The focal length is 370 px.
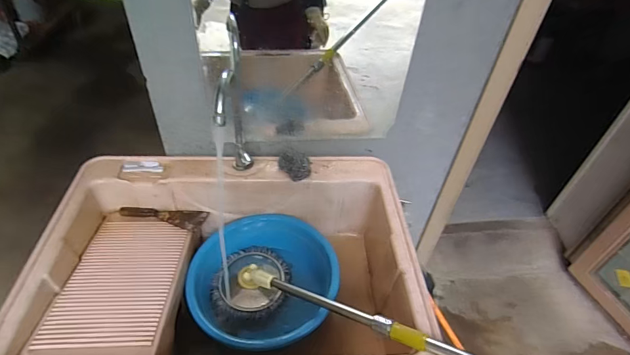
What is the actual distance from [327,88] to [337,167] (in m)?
0.584

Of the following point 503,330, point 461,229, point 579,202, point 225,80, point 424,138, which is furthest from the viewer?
point 461,229

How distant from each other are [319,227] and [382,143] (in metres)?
0.300

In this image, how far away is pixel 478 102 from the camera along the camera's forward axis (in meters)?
1.003

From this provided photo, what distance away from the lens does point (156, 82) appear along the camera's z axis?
88.2cm

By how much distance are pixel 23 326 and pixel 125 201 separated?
0.336 meters

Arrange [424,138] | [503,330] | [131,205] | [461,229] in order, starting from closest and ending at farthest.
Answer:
[131,205]
[424,138]
[503,330]
[461,229]

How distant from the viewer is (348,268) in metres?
1.012

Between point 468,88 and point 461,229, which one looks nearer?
point 468,88

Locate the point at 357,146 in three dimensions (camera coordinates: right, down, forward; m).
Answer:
(0.121, -0.087, 1.067)

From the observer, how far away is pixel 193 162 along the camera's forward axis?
93.6 cm

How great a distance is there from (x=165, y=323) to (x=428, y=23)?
83.1 cm

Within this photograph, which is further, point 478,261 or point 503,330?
point 478,261

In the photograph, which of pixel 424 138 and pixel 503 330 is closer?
pixel 424 138

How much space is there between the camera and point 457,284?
1682mm

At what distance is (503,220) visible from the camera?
1.864 metres

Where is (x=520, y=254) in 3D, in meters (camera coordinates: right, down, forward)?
(0.969, 0.363, 1.765)

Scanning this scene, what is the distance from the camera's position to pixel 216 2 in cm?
173.2

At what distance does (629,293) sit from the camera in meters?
1.490

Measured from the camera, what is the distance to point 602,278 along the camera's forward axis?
5.105ft

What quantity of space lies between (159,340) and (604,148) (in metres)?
1.782

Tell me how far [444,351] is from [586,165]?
150.4cm

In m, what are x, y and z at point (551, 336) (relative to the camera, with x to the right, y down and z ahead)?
(0.987, 0.661, 1.563)
